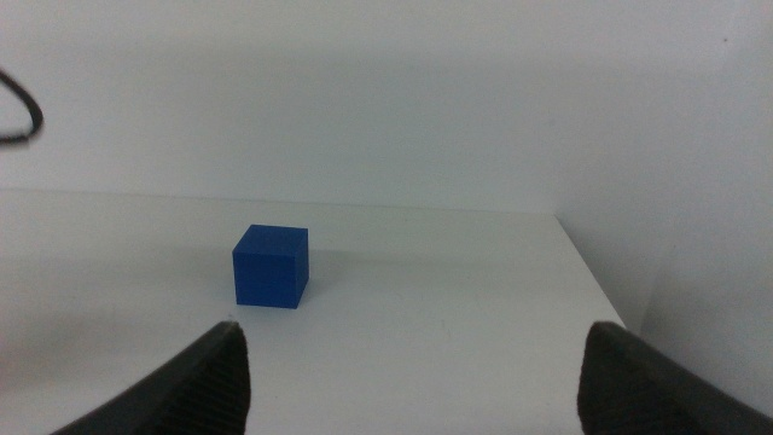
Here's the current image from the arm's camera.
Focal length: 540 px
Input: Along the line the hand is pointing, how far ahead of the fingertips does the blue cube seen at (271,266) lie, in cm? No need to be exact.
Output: 29 cm
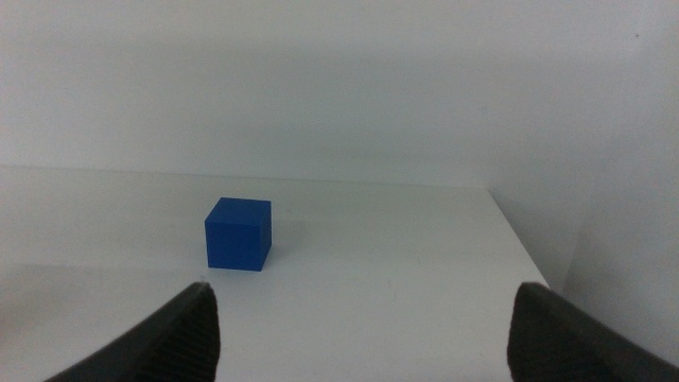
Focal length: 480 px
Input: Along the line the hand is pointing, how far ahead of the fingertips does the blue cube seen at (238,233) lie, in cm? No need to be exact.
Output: 29 cm
